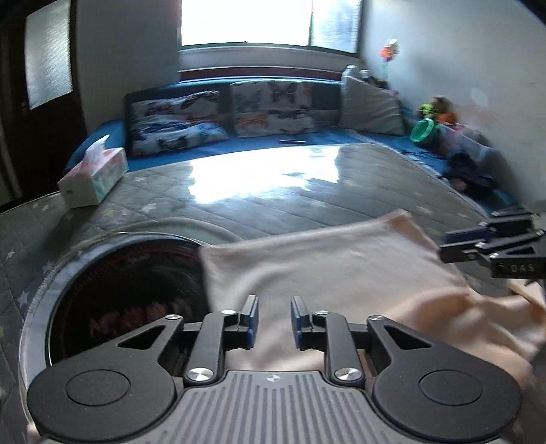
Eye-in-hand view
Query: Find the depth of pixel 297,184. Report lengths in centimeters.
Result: 41.6 centimeters
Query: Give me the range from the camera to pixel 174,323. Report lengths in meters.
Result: 0.086 meters
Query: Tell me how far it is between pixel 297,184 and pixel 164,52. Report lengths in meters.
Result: 1.802 meters
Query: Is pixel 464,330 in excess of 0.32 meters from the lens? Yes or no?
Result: No
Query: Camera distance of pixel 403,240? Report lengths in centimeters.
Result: 30.3 centimeters
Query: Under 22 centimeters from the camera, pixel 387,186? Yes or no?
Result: No
